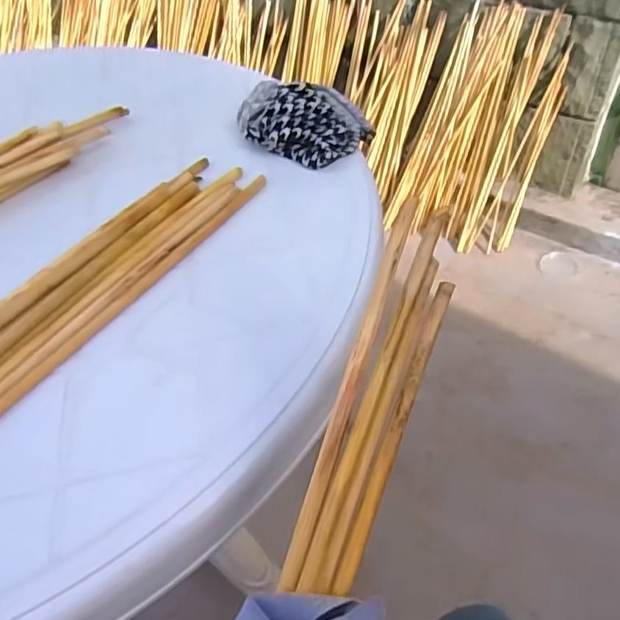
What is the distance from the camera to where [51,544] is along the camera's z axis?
0.347 metres

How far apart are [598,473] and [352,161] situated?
85.1 centimetres

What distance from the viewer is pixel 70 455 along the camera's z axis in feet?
1.281

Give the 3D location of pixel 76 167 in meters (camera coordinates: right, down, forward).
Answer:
(-0.259, -0.158, 0.618)

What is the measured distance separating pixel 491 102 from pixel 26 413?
4.125ft

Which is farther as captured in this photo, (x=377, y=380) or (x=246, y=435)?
(x=246, y=435)

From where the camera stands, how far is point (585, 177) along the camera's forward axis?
145.7cm

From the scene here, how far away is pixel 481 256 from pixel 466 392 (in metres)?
0.386

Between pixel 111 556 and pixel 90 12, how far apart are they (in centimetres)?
204.1

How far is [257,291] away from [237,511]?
0.184 metres

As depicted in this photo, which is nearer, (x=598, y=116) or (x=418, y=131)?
(x=598, y=116)

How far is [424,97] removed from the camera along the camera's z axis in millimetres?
1435

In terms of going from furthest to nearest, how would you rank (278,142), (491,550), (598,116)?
1. (598,116)
2. (491,550)
3. (278,142)

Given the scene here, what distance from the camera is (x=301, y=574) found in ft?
0.983

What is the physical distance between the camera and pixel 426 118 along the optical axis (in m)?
1.445

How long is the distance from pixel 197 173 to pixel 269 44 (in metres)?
1.197

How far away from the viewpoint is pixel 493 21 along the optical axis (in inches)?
49.61

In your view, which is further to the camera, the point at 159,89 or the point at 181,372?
the point at 159,89

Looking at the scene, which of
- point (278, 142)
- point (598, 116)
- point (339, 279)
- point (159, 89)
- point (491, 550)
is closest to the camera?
point (339, 279)

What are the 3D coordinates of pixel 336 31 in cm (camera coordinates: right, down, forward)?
(7.1, -74.1, 148.4)

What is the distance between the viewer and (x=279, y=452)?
395mm

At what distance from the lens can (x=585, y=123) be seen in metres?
1.304

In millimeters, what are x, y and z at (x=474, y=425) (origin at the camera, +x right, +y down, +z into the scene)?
(354, 249, 1202)
